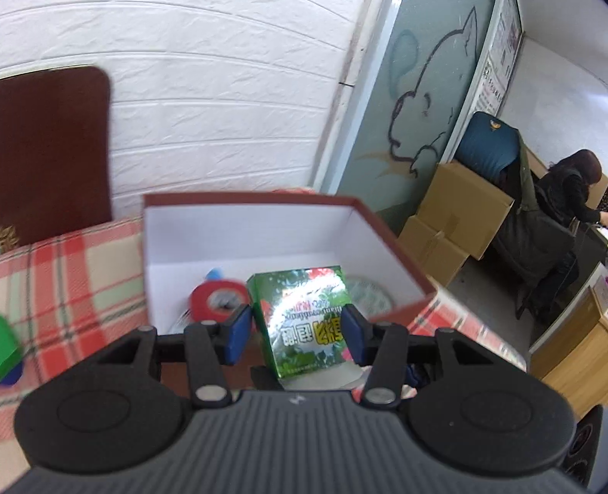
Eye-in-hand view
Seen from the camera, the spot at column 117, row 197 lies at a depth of 37.1 cm.
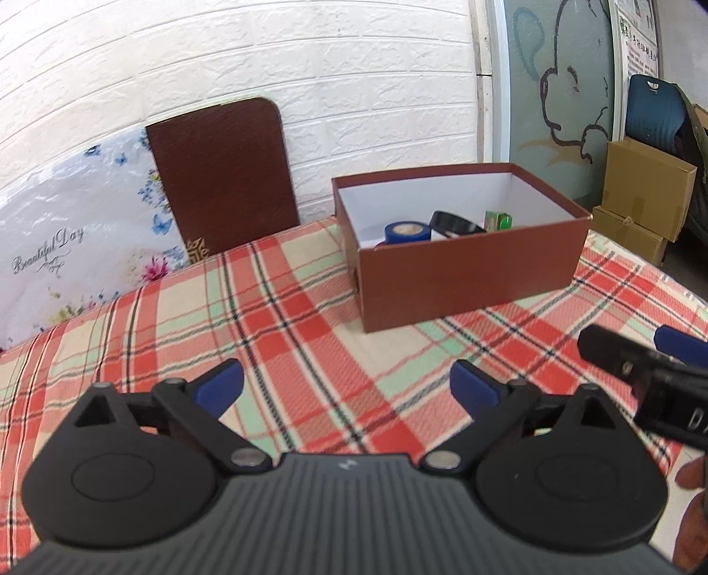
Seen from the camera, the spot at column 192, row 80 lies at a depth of 38.5 cm.
